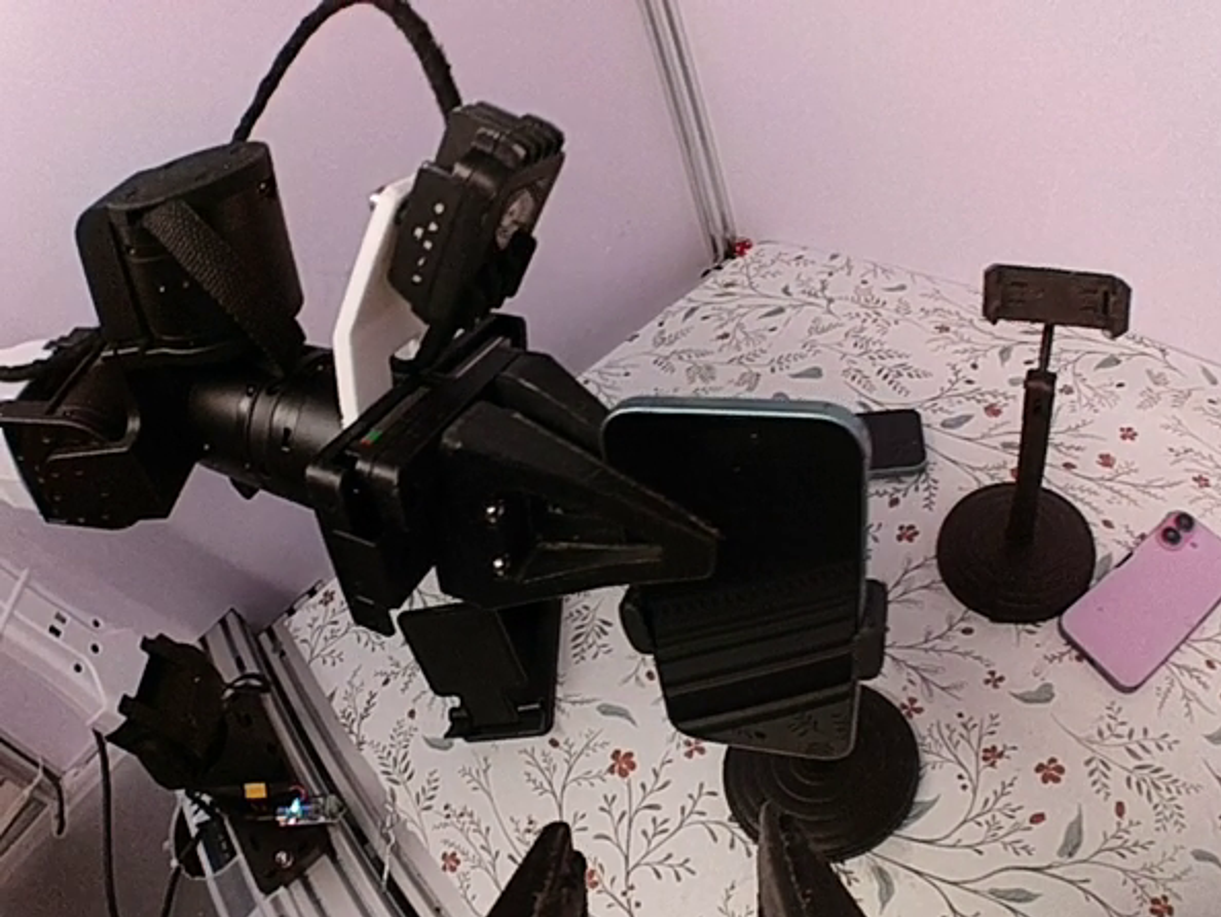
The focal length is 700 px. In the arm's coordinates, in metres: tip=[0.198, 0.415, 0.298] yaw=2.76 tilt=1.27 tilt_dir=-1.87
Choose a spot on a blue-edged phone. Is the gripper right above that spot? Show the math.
Blue-edged phone: pixel (751, 515)
Spot straight below the gripper: below the picture
Error right in the picture ~ 0.014 m
Error up in the picture ~ 0.098 m
Picture right, in the arm's axes = (cos(yaw), sin(yaw)) = (cos(2.76), sin(2.76)) = (-0.928, 0.372)
Picture up, in the arm's axes = (-sin(yaw), cos(yaw)) = (-0.372, -0.928)
Move = error right * picture right + error up * picture up = 0.014 * (-0.928, 0.372) + 0.098 * (-0.372, -0.928) = (-0.049, -0.086) m
New position = tip + move = (0.198, 0.415) + (-0.049, -0.086) = (0.149, 0.329) m
Length of the move = sqrt((-0.049)**2 + (-0.086)**2) = 0.099 m
Lined up (within 0.02 m)? 0.099 >= 0.02, so no
